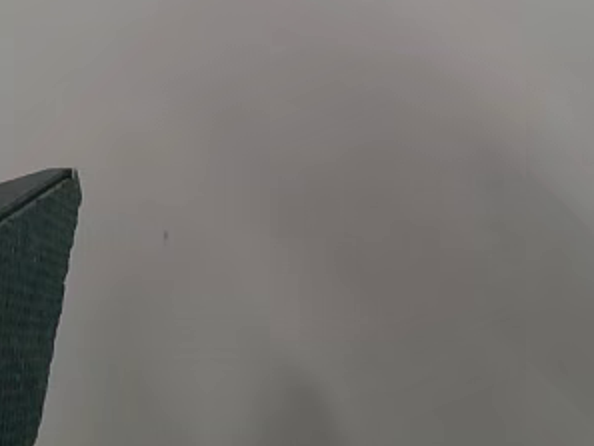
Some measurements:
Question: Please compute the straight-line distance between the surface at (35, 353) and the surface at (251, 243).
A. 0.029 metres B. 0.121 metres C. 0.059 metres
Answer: C

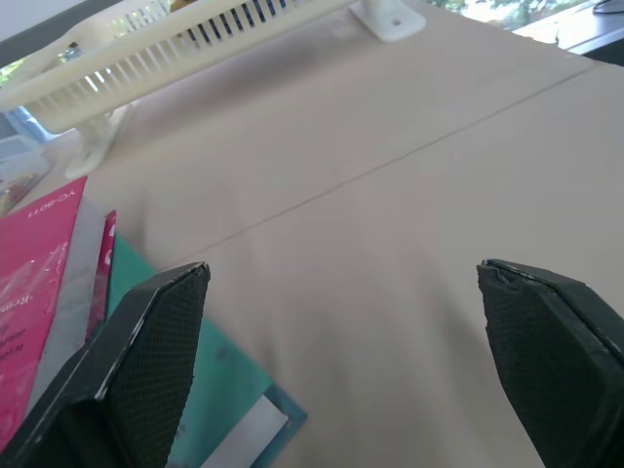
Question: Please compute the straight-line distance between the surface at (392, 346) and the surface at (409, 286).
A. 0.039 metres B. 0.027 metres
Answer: B

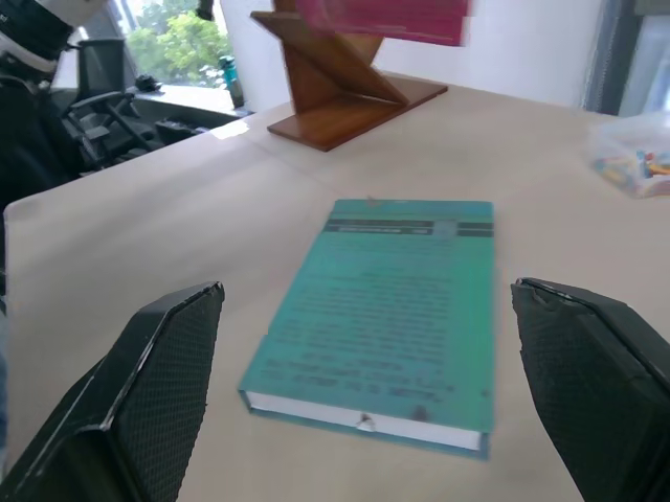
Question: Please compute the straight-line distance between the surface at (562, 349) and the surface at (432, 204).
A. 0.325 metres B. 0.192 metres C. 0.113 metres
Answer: A

